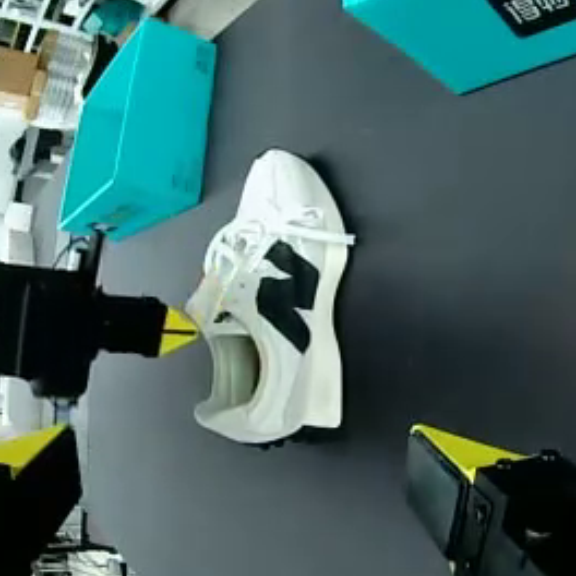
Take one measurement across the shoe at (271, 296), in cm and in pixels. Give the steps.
Actual size ~ 12.4 cm
Edge pixels: (196, 292), (333, 301)
Apparent size = sqrt((333 - 196)**2 + (301 - 292)**2) = 137 px
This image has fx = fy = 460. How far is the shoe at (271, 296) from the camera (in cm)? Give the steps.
Depth = focal length * actual size / apparent size = 460 * 12.4 / 137 = 41.6 cm
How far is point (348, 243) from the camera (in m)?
0.407
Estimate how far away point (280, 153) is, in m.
0.453
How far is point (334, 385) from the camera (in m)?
0.390
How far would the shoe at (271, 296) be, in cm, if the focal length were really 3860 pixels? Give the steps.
Depth = focal length * actual size / apparent size = 3860 * 12.4 / 137 = 349.4 cm
